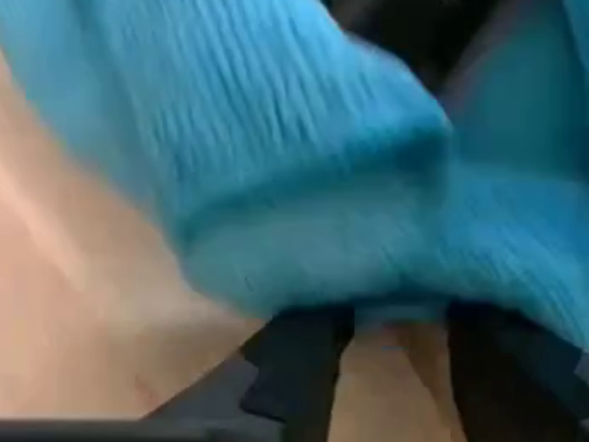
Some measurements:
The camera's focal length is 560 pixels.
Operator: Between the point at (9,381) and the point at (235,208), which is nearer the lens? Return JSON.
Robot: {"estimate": "point at (235,208)"}
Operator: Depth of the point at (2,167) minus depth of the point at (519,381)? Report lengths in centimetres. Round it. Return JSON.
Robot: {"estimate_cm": 6}
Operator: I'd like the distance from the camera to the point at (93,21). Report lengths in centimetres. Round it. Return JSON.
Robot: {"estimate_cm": 10}
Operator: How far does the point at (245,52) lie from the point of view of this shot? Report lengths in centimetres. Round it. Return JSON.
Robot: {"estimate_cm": 9}
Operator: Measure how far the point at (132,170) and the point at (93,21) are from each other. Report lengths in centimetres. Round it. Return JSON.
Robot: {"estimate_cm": 3}
